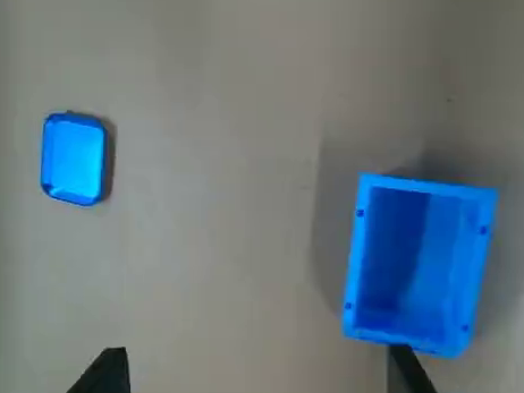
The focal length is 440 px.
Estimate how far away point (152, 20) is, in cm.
49.6
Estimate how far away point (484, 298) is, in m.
0.45
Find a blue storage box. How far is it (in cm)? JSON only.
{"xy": [422, 232], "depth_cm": 45.1}
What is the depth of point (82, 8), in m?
0.52
